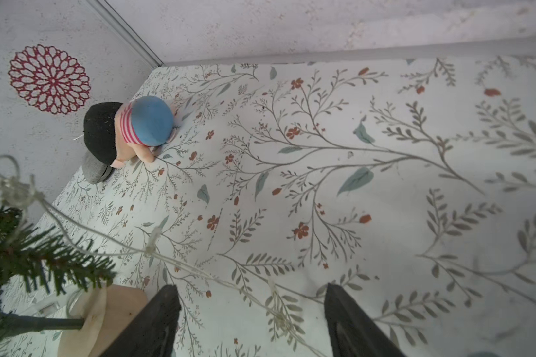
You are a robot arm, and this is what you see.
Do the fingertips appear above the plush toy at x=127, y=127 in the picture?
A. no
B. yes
A
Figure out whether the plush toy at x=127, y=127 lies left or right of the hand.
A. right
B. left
B
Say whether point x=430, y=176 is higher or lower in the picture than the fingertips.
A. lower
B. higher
B
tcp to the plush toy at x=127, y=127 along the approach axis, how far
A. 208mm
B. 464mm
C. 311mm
C
